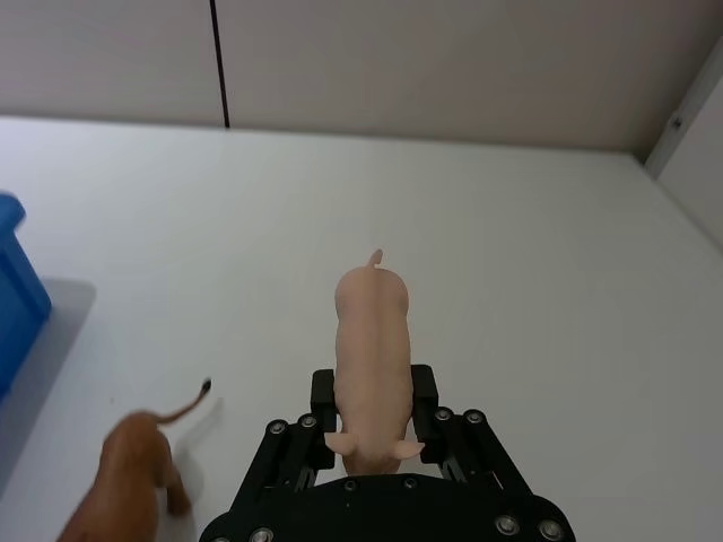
Would you say the pig seen at [371, 340] lies more than 70 millimetres from where the camera is? Answer: Yes.
Is point [702, 335] nearer than 700 millimetres to the camera or not? Answer: Yes.
Say whether point [113, 289] is located less than 670 millimetres from the camera that shot this. Answer: Yes.
Estimate the distance between the camera and point [689, 153]. No need to be exact. Reply in plain English. Answer: Approximately 387 millimetres.
Is point [455, 280] further back in the scene than point [558, 119]? Answer: No.
I'd like to know how much farther point [271, 51] is than point [96, 522] from where the camera is. No need to be exact. Reply in plain English. Answer: It's 249 millimetres farther away.
